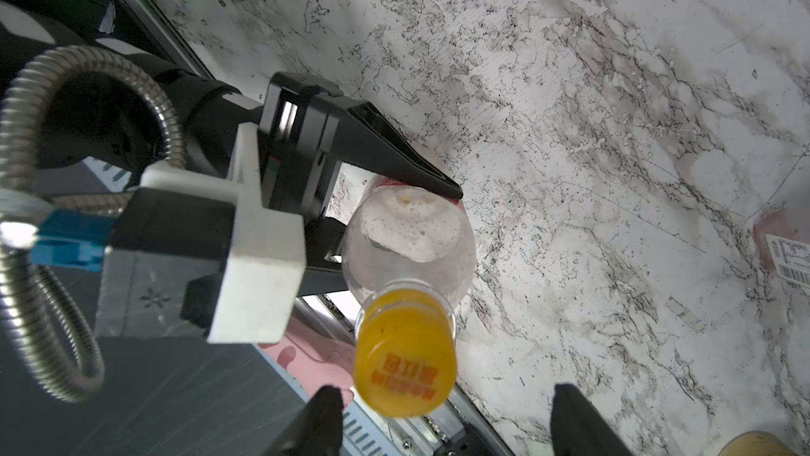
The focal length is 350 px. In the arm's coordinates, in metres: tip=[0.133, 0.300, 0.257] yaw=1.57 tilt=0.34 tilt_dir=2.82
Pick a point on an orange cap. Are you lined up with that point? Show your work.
Orange cap: at (405, 373)
Going straight down, the gripper lands at: (454, 409)
Gap right in the image ≈ -0.014 m
Gap up in the image ≈ 0.011 m
Image right, in the arm's axes = (cos(yaw), sin(yaw)) = (cos(1.57), sin(1.57)) = (0.001, 1.000)
Image up, in the arm's axes = (-sin(yaw), cos(yaw)) = (-1.000, 0.001)
Move = gap right × image right + gap up × image up = -0.014 × (0.001, 1.000) + 0.011 × (-1.000, 0.001) = (-0.011, -0.014) m
New position = tip + move = (0.133, 0.300) + (-0.011, -0.014) = (0.122, 0.286) m
Distance to move = √((-0.011)² + (-0.014)²) = 0.018 m
Lined up (within 0.02 m)? 0.018 < 0.02, so yes
